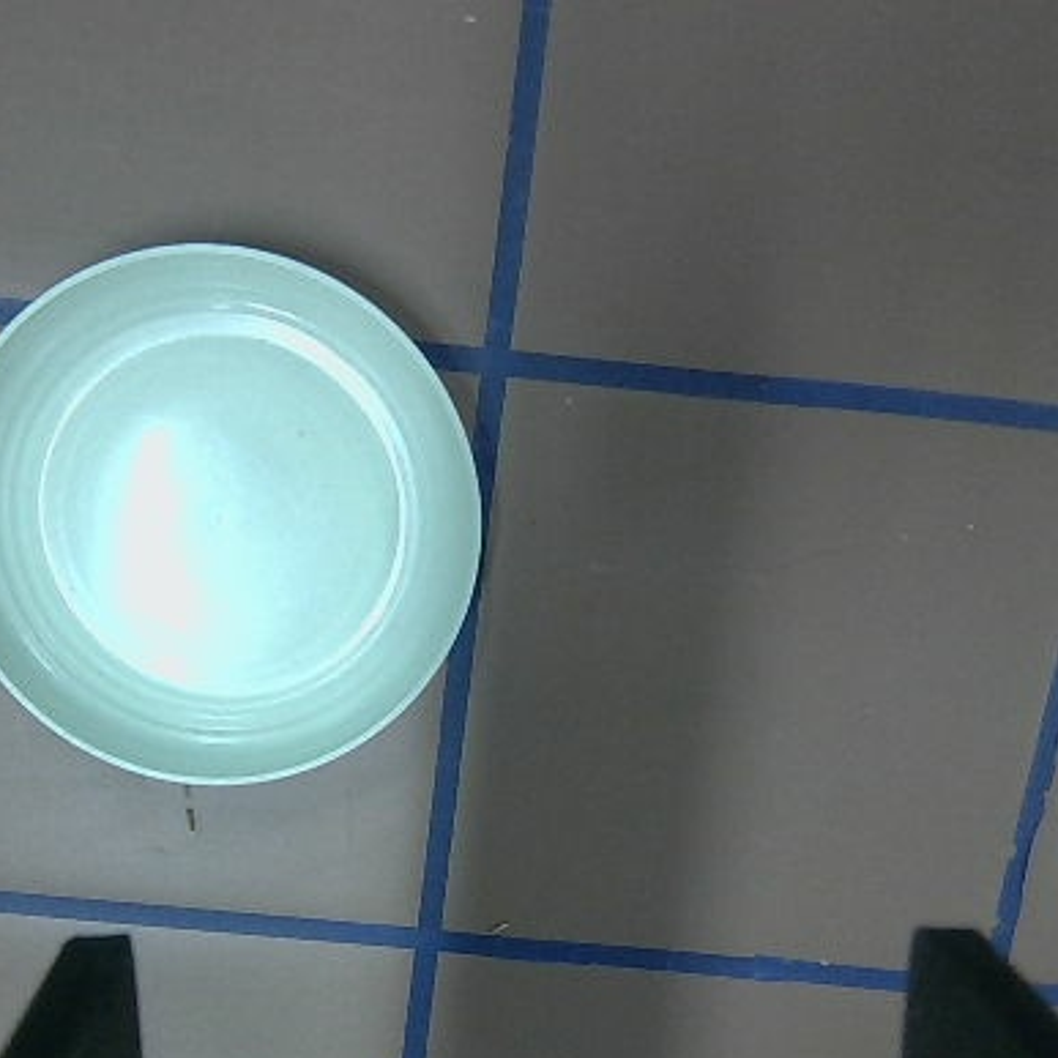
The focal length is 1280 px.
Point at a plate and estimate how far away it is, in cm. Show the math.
Position in the image: (206, 485)
Opposite edges: (209, 247), (209, 783)
Span in pixels = 783 − 247 = 536 px
Physical span ≈ 19.5 cm
Depth = focal length × physical span / span in pixels = 1280 × 19.5 / 536 = 46.6 cm
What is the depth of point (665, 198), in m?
0.455
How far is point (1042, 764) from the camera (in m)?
0.510
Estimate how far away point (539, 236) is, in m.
0.458
